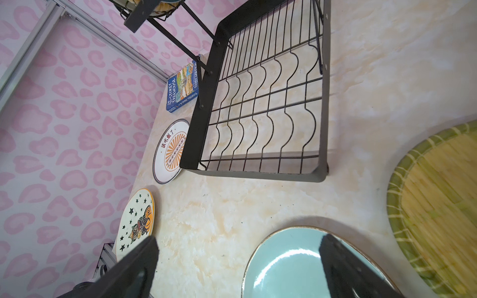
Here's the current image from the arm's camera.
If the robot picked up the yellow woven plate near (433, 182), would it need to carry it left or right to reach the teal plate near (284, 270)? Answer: left
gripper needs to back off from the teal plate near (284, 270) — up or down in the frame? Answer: up
